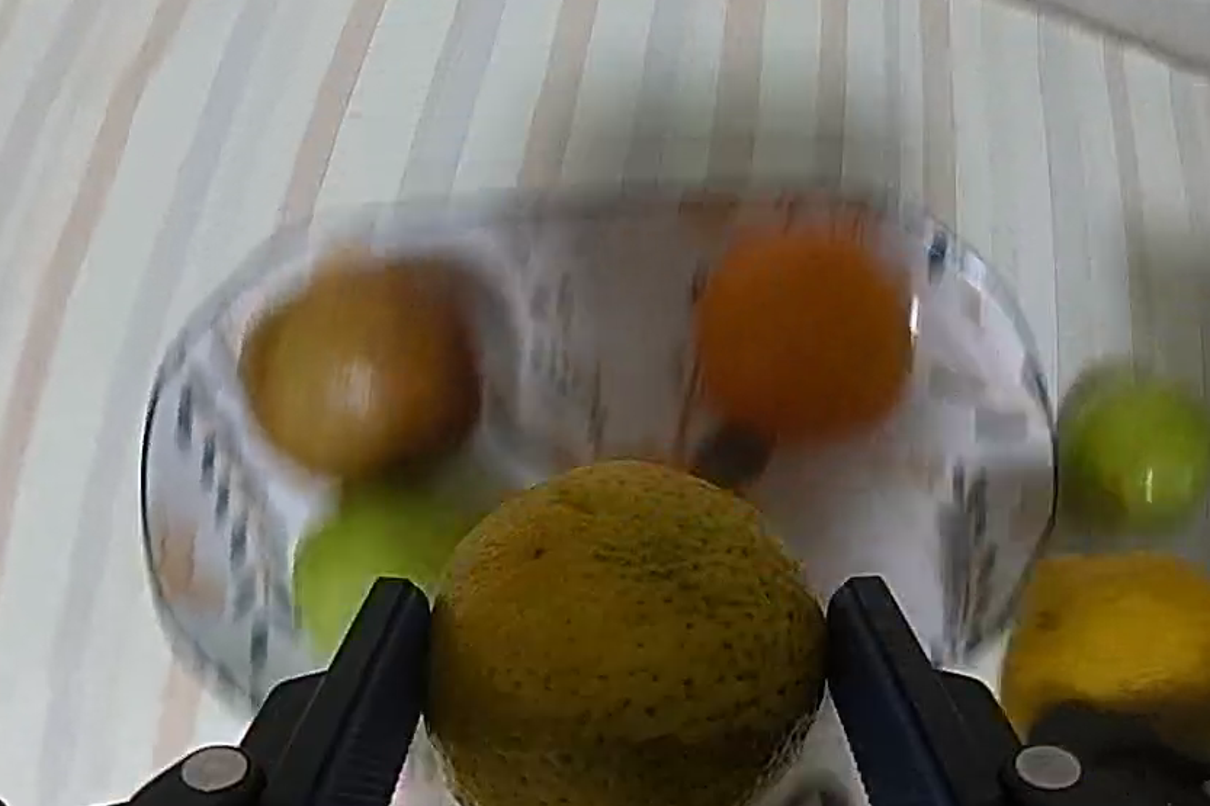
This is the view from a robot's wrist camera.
Prompt: From the camera's view, a person staring at the green apple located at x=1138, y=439 hears 'look at the small orange located at x=806, y=340'. Which way do they turn, left or right? Format: JSON
Response: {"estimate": "left"}

Prompt: Turn the photo upside down with a half-turn. Is the small orange located at x=806, y=340 then to the right or left of the green apple? Format: JSON
Response: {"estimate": "right"}

